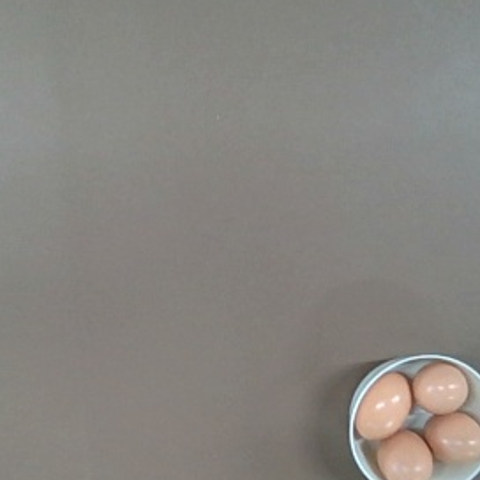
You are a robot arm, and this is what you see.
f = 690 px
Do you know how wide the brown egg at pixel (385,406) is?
1.5 inches

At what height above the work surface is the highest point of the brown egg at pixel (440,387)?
1.9 inches

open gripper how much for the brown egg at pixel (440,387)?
1.6 inches

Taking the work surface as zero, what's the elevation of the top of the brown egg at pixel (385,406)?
1.7 inches

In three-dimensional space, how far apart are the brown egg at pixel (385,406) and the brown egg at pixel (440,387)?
1.7 inches

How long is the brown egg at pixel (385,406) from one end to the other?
2.1 inches

